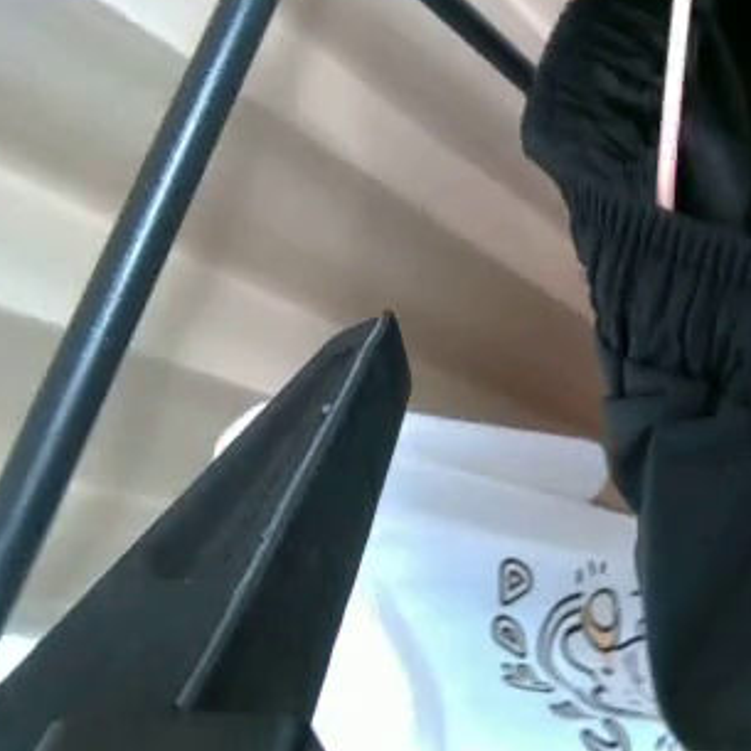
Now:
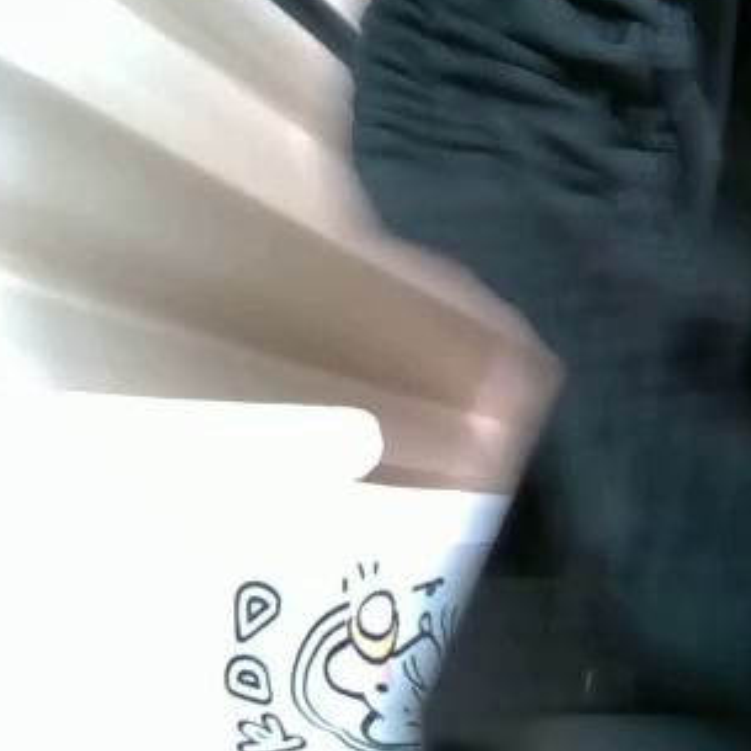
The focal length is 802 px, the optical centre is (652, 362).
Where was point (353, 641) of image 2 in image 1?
[585, 627]
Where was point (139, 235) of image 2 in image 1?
[433, 301]
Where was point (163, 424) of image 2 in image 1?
[452, 436]
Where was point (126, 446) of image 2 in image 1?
[429, 449]
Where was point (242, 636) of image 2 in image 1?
[504, 600]
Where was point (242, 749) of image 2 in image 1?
[507, 680]
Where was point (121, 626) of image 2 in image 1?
[427, 573]
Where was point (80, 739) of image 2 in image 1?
[406, 641]
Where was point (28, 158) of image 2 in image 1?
[370, 244]
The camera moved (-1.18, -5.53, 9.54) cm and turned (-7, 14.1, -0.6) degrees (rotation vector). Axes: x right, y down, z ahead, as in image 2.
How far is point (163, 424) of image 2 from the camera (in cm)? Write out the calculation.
Same point in image 1: (452, 436)
Lens distortion: small
With the camera's turn undone = (452, 436) rotated by (7, -14.1, 0.6) degrees = (224, 336)
Disparity in y = 336 - 424 = -88 px
Pixels from centre = 336 - 362 = -26 px
Depth = (focal length * move down - pixels from centre * move ahead) / disparity = (802 * (-5.53) - (-26) * 9.54) / (-88) = (-4435.06 - (-248.04)) / (-88) = -4187.02 / (-88) = 47.6 cm
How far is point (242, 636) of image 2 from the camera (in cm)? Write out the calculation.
Same point in image 1: (504, 600)
Lens distortion: small
With the camera's turn undone = (504, 600) rotated by (7, -14.1, 0.6) degrees = (291, 508)
Disparity in y = 508 - 636 = -128 px
Pixels from centre = 508 - 362 = 146 px
Depth = (focal length * move down - pixels from centre * move ahead) / disparity = (802 * (-5.53) - 146 * 9.54) / (-128) = (-4435.06 - 1392.84) / (-128) = -5827.9 / (-128) = 45.5 cm
